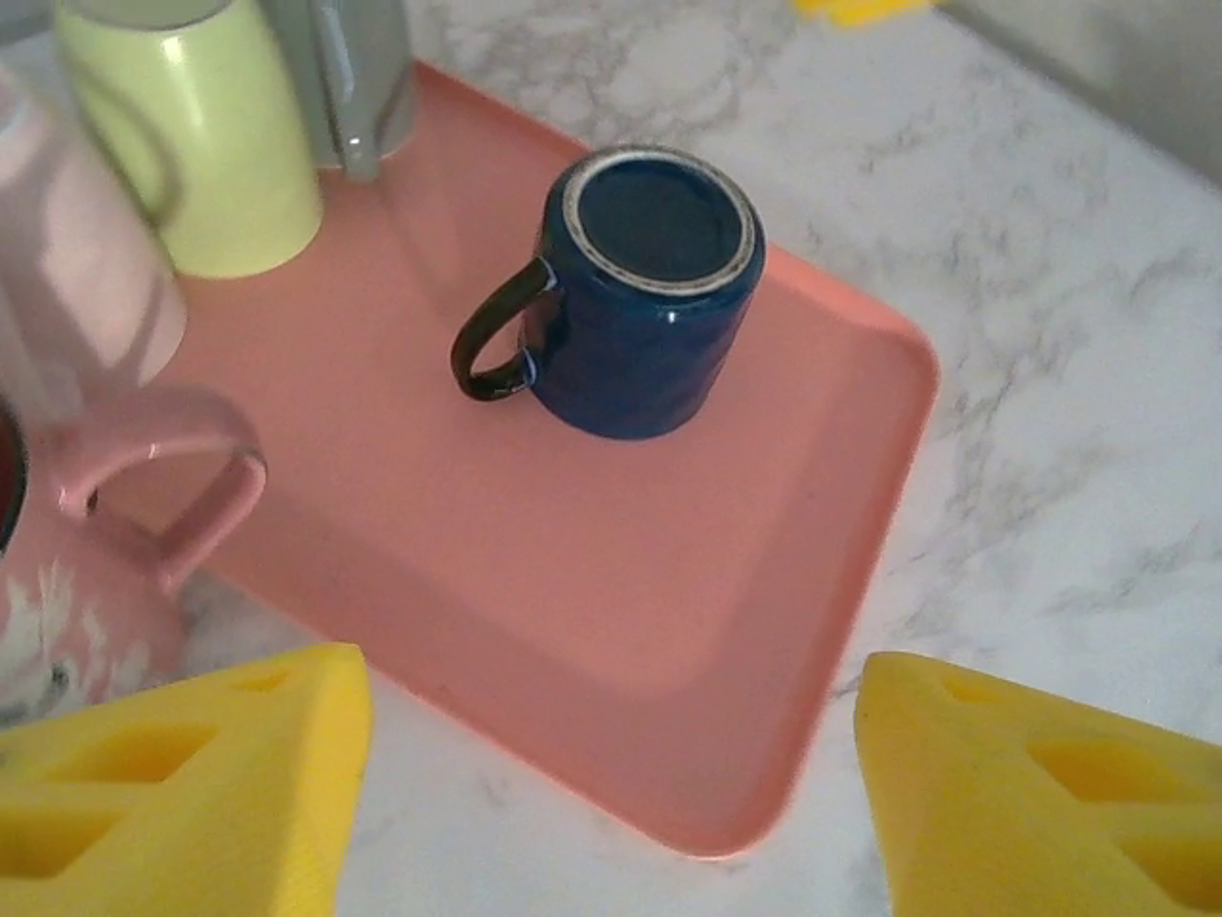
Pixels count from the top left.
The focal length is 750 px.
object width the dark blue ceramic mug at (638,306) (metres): 0.081
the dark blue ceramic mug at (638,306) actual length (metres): 0.115
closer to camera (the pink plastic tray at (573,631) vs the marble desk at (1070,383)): pink plastic tray
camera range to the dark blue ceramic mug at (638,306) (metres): 0.252
